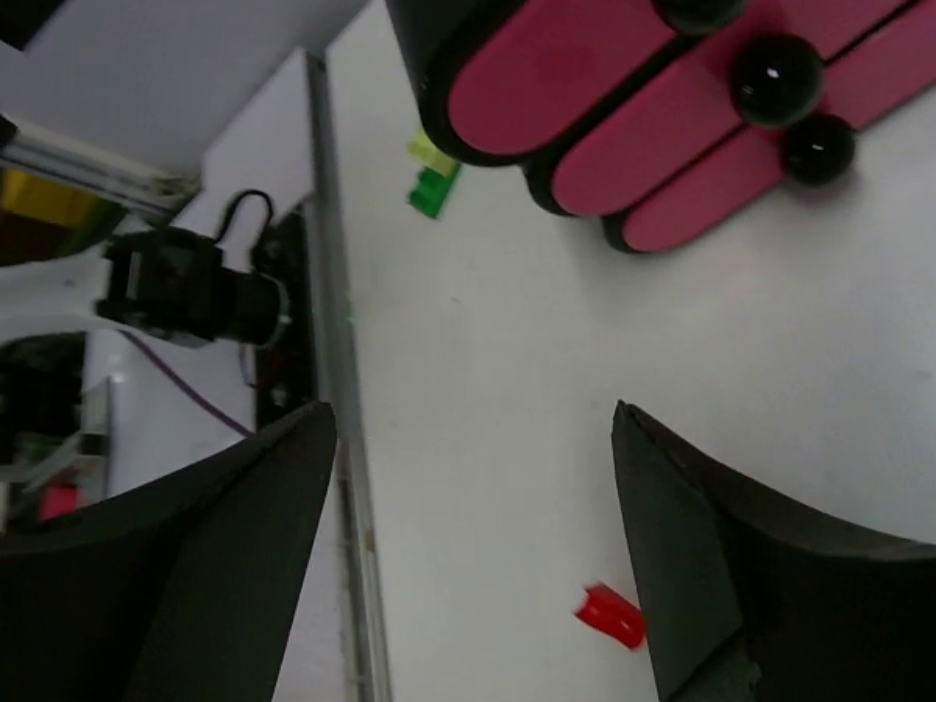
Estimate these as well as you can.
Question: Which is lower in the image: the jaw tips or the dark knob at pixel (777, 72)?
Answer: the jaw tips

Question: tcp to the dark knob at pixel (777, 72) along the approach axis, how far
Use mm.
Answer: 119 mm

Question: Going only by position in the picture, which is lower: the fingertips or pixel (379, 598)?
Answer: pixel (379, 598)

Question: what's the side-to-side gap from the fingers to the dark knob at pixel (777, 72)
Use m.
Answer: right 0.099 m

